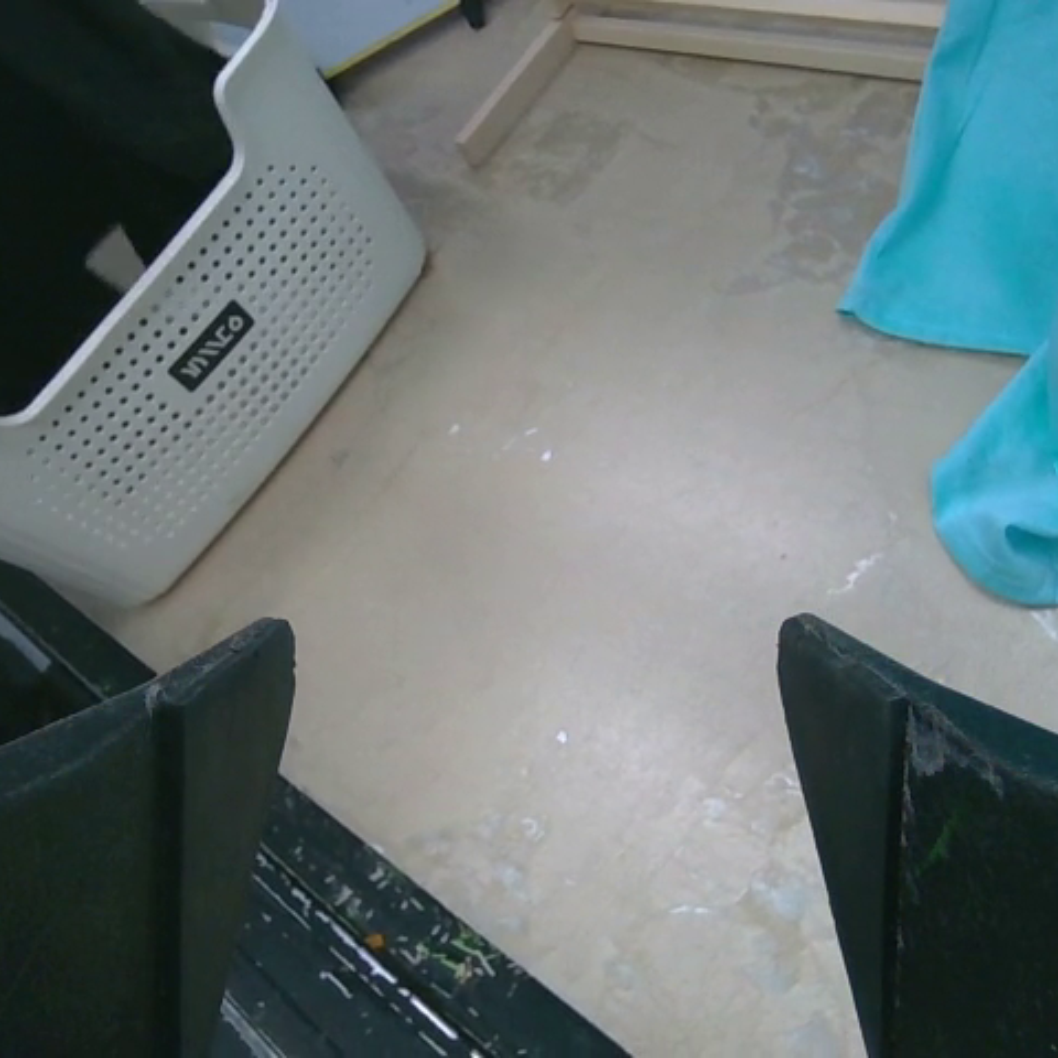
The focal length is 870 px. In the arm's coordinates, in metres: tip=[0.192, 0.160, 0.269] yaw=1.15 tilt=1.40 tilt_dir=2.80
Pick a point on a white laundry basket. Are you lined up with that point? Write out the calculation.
White laundry basket: at (102, 486)
Spot straight below the gripper: (794, 851)
Offset right in the picture ≈ -0.346 m
Offset up in the picture ≈ 0.207 m
Picture right, in the arm's axes = (cos(yaw), sin(yaw)) = (cos(1.15), sin(1.15)) = (0.408, 0.913)
Picture up, in the arm's axes = (-sin(yaw), cos(yaw)) = (-0.913, 0.408)
Move = offset right · picture right + offset up · picture up = -0.346 · (0.408, 0.913) + 0.207 · (-0.913, 0.408) = (-0.330, -0.231) m
Goal = tip + move = (0.192, 0.160) + (-0.330, -0.231) = (-0.138, -0.071) m
Distance to move = √((-0.330)² + (-0.231)²) = 0.403 m
Lined up (within 0.02 m)? 0.403 ≥ 0.02, so no
